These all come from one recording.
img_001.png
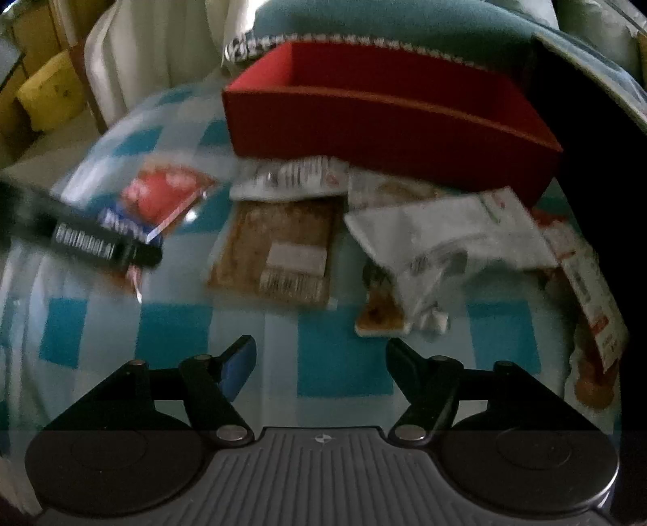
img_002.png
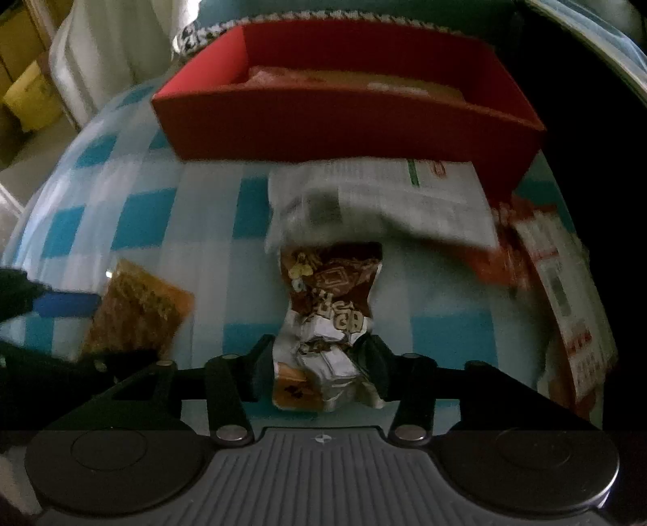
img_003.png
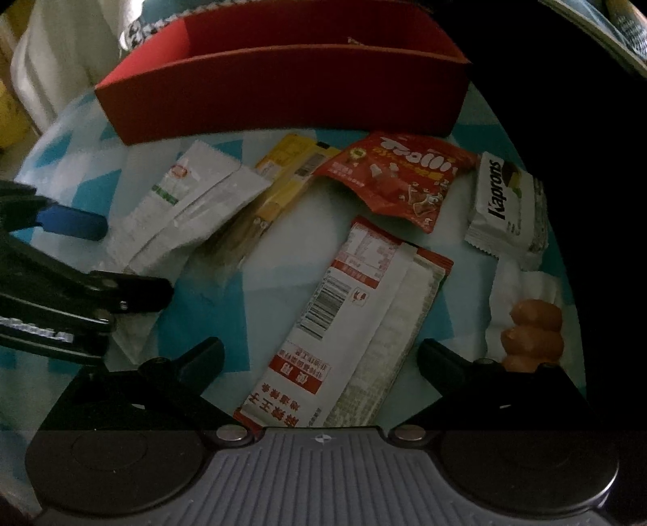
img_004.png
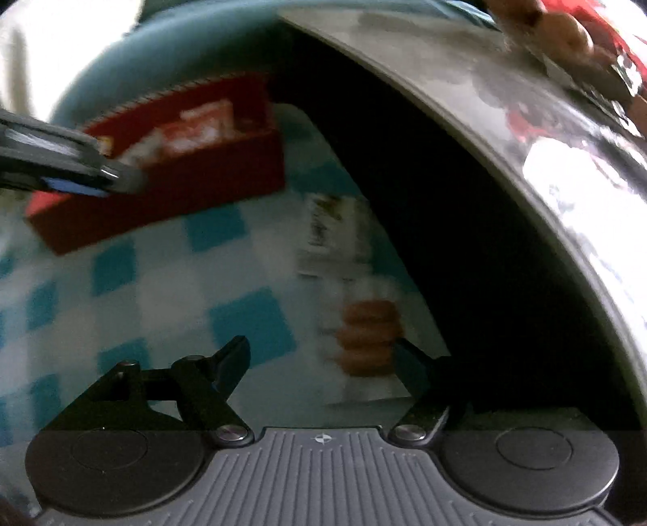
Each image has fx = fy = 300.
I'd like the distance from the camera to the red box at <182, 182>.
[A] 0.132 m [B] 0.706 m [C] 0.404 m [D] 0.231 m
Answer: D
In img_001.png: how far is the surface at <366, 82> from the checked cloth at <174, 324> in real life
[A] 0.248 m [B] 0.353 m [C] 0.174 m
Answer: B
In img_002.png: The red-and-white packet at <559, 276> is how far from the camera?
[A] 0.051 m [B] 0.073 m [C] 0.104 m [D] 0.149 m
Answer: D
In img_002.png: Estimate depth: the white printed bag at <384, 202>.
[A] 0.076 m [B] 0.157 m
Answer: B
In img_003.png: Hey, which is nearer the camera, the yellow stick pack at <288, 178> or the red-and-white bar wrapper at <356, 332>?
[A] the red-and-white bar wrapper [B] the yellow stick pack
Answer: A
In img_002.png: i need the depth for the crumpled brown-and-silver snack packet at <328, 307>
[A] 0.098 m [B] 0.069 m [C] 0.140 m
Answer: C
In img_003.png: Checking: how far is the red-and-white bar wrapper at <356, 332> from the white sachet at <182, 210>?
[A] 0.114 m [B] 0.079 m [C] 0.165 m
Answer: A
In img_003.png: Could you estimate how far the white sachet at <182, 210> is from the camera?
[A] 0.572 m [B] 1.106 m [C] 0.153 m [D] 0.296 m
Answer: C
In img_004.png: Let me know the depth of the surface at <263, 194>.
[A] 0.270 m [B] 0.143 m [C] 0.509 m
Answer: A
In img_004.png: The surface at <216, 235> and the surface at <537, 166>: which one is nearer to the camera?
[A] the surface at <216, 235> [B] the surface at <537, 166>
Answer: B
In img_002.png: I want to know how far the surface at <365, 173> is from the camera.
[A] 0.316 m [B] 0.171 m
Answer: B
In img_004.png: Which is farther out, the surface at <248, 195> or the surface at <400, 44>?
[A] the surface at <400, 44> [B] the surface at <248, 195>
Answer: B
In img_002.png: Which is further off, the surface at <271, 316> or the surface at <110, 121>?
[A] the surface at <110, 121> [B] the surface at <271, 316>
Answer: A
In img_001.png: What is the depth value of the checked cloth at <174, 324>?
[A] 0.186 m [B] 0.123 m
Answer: A
